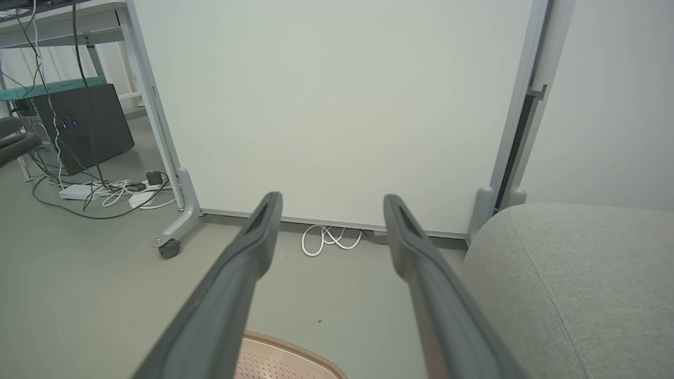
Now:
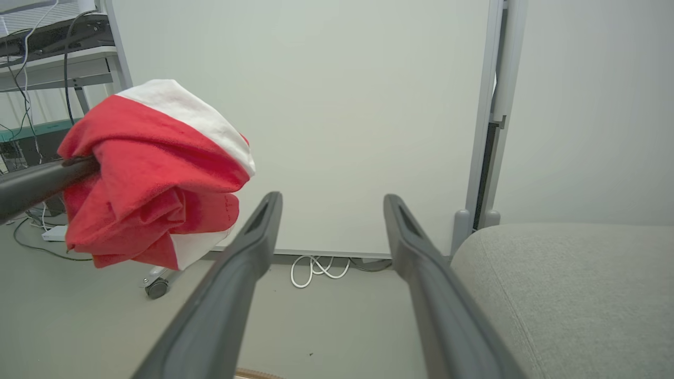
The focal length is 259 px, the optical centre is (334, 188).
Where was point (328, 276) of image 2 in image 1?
[340, 246]
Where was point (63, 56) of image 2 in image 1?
[71, 7]
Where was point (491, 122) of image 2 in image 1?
[528, 94]
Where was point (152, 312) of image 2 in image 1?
[165, 273]
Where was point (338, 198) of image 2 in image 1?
[354, 168]
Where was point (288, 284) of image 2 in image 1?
[299, 252]
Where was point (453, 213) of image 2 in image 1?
[475, 191]
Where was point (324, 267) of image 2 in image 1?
[335, 237]
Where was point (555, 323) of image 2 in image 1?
[597, 311]
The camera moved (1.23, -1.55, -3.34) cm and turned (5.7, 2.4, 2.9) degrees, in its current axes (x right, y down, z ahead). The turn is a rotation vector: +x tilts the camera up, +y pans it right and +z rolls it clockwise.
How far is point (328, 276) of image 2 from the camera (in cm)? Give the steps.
Match in image 1: (340, 246)
Lens distortion: small
Without the rotation = (340, 246) rotated by (-5.7, -2.4, -2.9) degrees = (333, 274)
Shift in x = 333 - 328 = 5 px, too small to triangulate
Depth by eye ≈ 87.3 cm
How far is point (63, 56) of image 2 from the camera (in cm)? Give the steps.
Match in image 1: (71, 7)
Lens distortion: too large to triangulate
Depth by eye ≈ 79.6 cm
